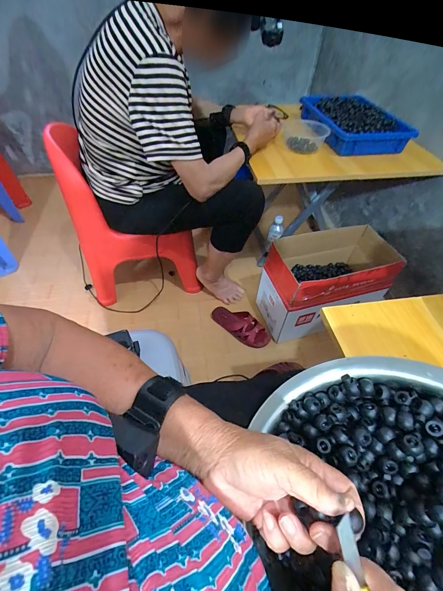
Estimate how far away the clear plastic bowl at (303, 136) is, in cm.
92.3
